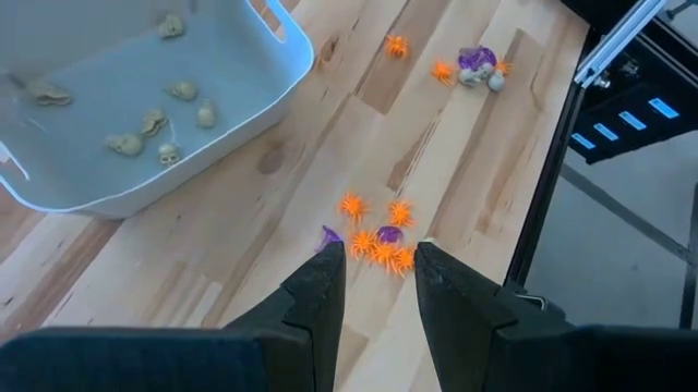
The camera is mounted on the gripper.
Q1. Determine whether pixel (x=660, y=174) or pixel (x=218, y=159) is closer to the camera. Tell me briefly.
A1. Of pixel (x=660, y=174) and pixel (x=218, y=159), the camera is closer to pixel (x=218, y=159).

Q2. Guess how far pixel (x=145, y=291) is from the lens. Measure in centimetres. Roughly is fine. Tell me briefly.
A2. The depth of pixel (x=145, y=291) is 25 centimeters.

Q3. From the camera, how far is pixel (x=212, y=126) (centimetres)? Roughly is fine. Tell me briefly.
A3. The distance from the camera to pixel (x=212, y=126) is 29 centimeters.

Q4. Could you estimate how far pixel (x=46, y=318) is from the camera (centimetres)? Roughly is fine. Tell me briefly.
A4. The range from the camera to pixel (x=46, y=318) is 23 centimeters.

Q5. Using depth, how far is pixel (x=46, y=318) from pixel (x=303, y=100) (centimetres)? Roughly is fine. Tell me briefly.
A5. Taking depth into account, pixel (x=46, y=318) and pixel (x=303, y=100) are 25 centimeters apart.

Q6. Checking: how far is pixel (x=303, y=100) from my camera right now (centimetres)? Roughly is fine. Tell me briefly.
A6. Pixel (x=303, y=100) has a depth from the camera of 33 centimeters.

Q7. the camera and pixel (x=252, y=219) less than 50 centimeters apart?
A7. Yes

